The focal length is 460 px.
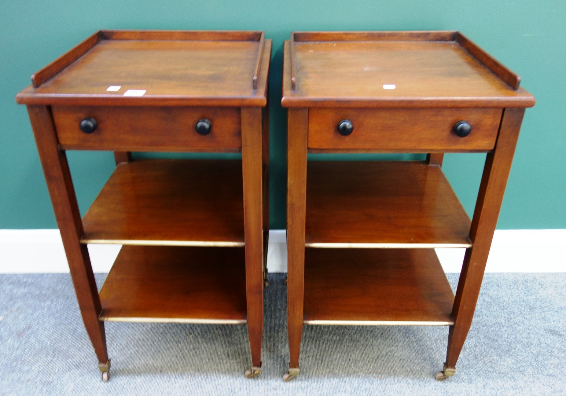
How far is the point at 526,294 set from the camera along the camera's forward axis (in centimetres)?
170

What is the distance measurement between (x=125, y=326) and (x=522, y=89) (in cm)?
139

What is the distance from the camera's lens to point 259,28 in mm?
1381

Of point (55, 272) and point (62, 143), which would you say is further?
point (55, 272)

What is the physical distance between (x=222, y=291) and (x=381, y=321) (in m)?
0.47

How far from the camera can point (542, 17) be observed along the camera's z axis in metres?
1.37

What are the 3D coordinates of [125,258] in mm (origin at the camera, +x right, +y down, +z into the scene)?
(-520, 199, 1500)

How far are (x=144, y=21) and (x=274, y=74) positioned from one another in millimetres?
421

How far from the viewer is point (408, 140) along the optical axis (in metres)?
1.02

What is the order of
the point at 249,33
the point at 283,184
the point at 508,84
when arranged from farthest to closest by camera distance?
the point at 283,184 → the point at 249,33 → the point at 508,84

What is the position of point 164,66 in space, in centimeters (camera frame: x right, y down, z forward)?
(-30, -33, 115)

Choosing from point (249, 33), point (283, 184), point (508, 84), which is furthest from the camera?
point (283, 184)

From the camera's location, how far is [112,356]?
1456 mm

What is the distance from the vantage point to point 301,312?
1.27 m

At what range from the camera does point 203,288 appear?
4.51 feet

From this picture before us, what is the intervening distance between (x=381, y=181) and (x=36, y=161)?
1180 mm

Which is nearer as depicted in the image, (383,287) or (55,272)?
(383,287)

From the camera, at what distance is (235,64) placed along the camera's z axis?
45.9 inches

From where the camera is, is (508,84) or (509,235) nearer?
(508,84)

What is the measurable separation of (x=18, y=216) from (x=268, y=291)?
970mm

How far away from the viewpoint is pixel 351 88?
3.32ft

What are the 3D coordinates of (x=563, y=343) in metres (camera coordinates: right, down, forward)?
(0.92, 0.48, 1.50)

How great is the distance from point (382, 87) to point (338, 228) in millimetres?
386
